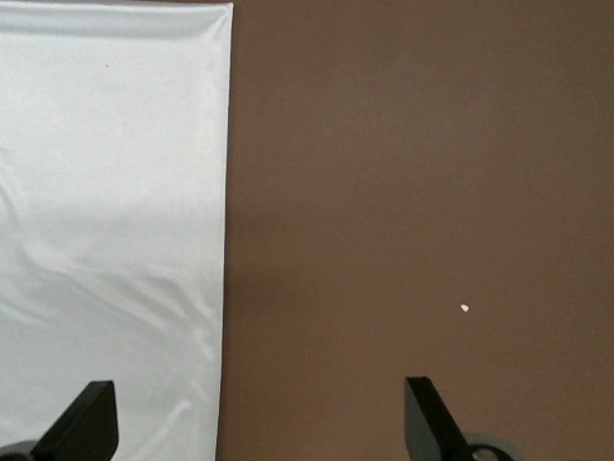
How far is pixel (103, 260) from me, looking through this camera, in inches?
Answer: Approximately 23.7 inches.
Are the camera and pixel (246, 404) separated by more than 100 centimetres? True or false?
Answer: False.
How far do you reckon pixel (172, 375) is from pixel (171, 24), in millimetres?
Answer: Approximately 432 millimetres.
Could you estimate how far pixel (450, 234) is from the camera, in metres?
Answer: Approximately 0.611 metres.
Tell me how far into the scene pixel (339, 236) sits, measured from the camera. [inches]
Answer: Approximately 23.9 inches.
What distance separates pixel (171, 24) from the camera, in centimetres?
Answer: Approximately 56.4 centimetres.
